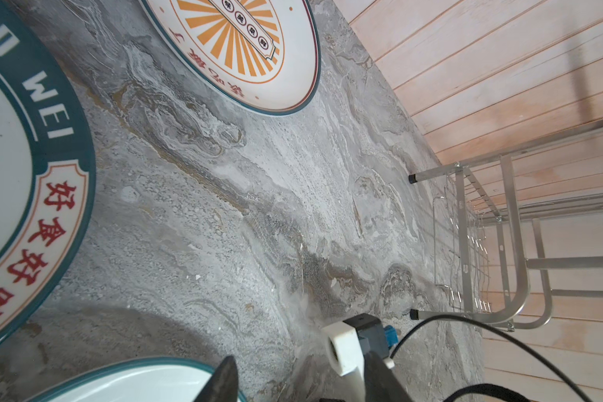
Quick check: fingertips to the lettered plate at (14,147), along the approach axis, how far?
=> 7.5 centimeters.
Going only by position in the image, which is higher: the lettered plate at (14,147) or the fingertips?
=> The lettered plate at (14,147).
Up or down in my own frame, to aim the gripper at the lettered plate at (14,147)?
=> Up.
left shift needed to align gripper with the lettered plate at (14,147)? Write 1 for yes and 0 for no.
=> 1
